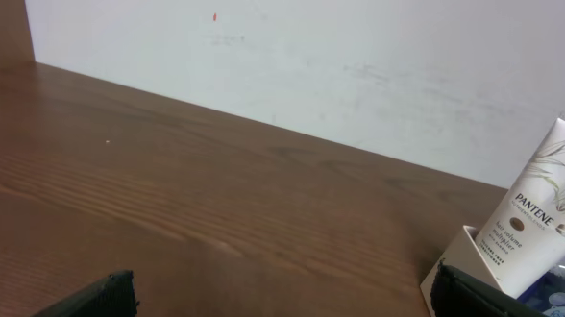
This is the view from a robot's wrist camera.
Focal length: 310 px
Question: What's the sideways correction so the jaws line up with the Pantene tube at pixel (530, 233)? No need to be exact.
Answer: 19 cm right or so.

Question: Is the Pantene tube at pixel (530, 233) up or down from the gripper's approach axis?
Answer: The gripper should go down.

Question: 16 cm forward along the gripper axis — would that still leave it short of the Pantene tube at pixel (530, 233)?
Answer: No

